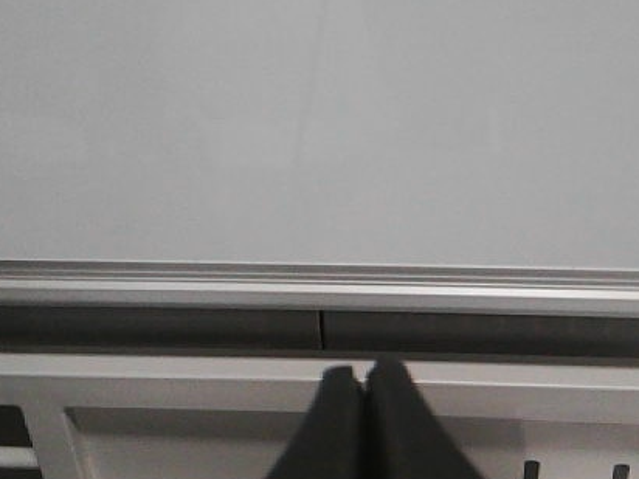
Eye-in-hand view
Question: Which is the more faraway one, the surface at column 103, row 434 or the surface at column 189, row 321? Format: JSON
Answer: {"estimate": "surface at column 103, row 434"}

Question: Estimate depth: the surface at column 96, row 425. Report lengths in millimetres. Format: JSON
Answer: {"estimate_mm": 375}

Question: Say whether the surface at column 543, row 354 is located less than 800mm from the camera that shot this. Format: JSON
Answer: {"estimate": true}

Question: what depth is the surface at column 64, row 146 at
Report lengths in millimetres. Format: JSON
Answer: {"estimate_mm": 302}

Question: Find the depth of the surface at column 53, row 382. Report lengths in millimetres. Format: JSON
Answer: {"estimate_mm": 346}

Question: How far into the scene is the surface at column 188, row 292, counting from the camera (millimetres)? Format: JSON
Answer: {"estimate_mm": 314}

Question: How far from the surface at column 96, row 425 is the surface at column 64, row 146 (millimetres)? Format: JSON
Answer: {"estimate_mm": 144}

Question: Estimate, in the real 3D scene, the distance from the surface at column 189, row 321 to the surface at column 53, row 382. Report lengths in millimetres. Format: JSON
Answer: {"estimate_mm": 69}

